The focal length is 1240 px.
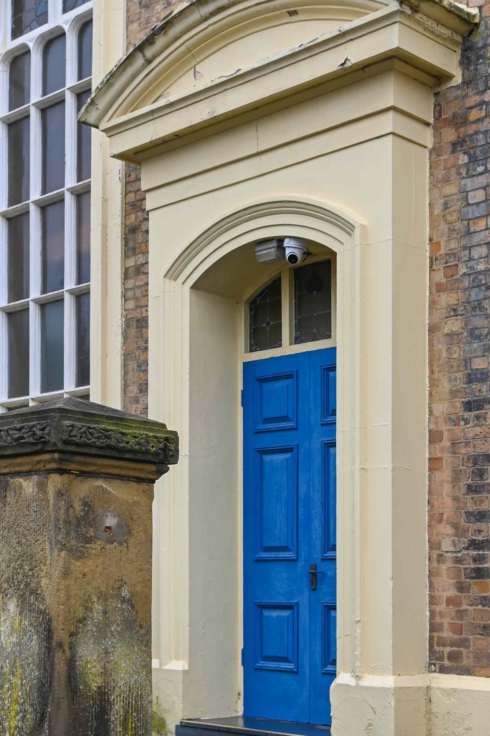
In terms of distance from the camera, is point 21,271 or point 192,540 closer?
point 192,540

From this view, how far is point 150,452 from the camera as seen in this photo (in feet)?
17.7

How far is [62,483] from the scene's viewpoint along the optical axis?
5.10 m

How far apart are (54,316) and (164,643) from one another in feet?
11.1

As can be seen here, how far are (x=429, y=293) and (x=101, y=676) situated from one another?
3.34 meters

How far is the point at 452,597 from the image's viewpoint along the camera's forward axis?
707 cm

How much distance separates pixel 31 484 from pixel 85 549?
0.36 m

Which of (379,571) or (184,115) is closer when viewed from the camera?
(379,571)

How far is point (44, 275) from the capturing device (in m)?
10.7

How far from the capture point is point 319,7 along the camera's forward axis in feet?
25.6

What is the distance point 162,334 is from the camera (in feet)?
28.8

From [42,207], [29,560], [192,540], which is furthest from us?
[42,207]

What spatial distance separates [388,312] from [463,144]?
109 cm

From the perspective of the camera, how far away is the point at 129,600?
5.25m

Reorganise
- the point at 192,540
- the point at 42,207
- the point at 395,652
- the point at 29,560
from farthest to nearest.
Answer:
the point at 42,207 → the point at 192,540 → the point at 395,652 → the point at 29,560

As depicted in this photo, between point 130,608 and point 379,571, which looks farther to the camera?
point 379,571

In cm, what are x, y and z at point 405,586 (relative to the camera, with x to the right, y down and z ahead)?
(92, 125, 708)

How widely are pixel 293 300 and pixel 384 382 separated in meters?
1.58

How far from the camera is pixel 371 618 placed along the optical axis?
7.08 m

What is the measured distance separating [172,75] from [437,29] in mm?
2312

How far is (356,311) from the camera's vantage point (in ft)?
24.2

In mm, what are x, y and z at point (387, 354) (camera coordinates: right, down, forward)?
(818, -74, 7161)

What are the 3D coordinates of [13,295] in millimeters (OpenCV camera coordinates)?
(-2067, -646, 11062)
